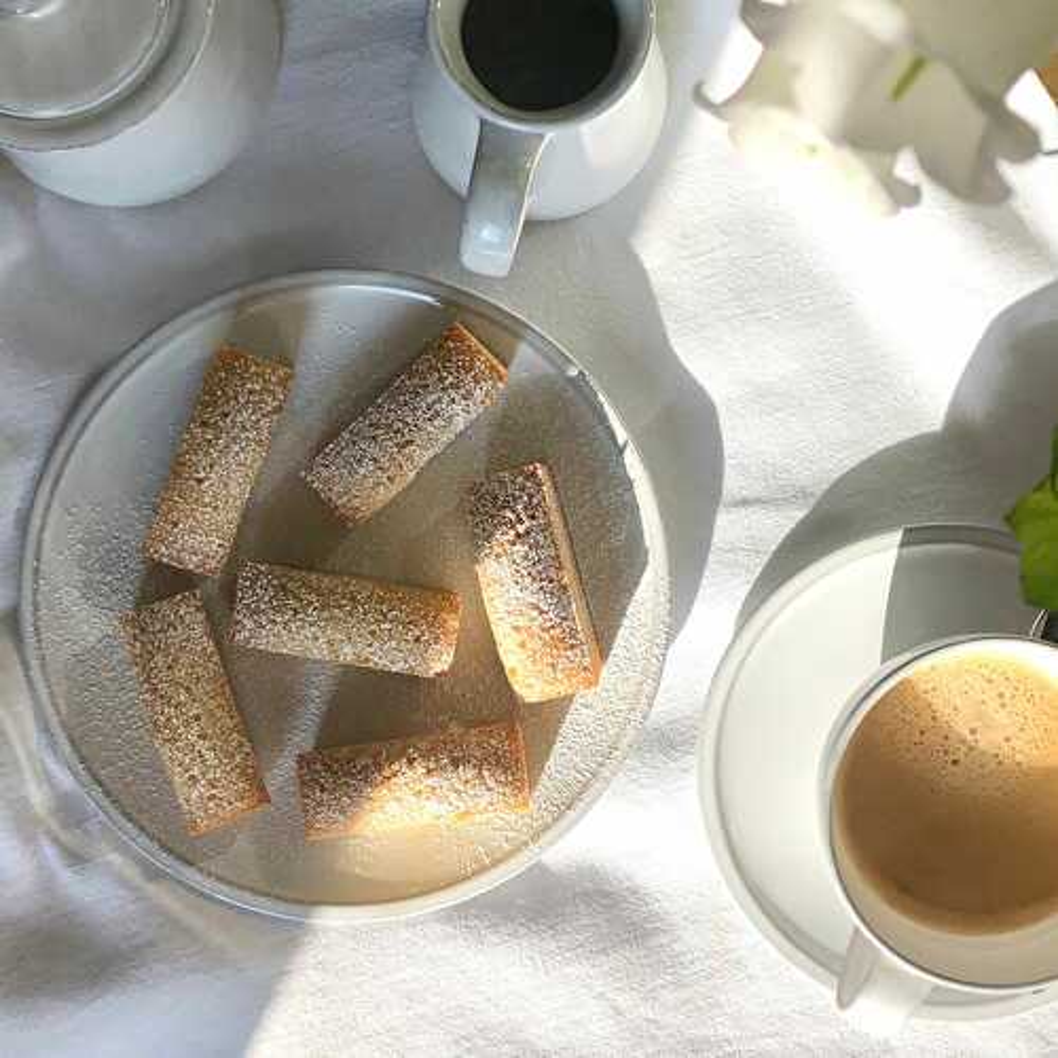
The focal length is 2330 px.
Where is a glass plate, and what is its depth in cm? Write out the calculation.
Location: (384, 546)
Opposite edges: (28, 648), (657, 534)
Size in pixels = √((657 - 28)² + (648 - 534)²) = 639 px
Actual size ≈ 22.8 cm
Distance = focal length × actual size / size in pixels = 2330 × 22.8 / 639 = 83.1 cm
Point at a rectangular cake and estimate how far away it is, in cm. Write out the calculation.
Location: (532, 585)
Opposite edges: (506, 470), (559, 697)
Size in pixels = √((559 - 506)² + (697 - 470)²) = 233 px
Actual size ≈ 8.2 cm
Distance = focal length × actual size / size in pixels = 2330 × 8.2 / 233 = 82.0 cm
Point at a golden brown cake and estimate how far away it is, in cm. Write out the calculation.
Location: (193, 714)
Opposite edges: (157, 604), (229, 822)
Size in pixels = √((229 - 157)² + (822 - 604)²) = 230 px
Actual size ≈ 8.1 cm
Distance = focal length × actual size / size in pixels = 2330 × 8.1 / 230 = 82.1 cm
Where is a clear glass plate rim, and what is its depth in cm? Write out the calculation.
Location: (45, 511)
Opposite edges: (312, 276), (312, 917)
Size in pixels = 917 - 276 = 641 px
Actual size ≈ 22.8 cm
Distance = focal length × actual size / size in pixels = 2330 × 22.8 / 641 = 82.9 cm
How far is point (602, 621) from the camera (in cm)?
83.4
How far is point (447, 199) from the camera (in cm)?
83.2
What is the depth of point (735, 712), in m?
0.820
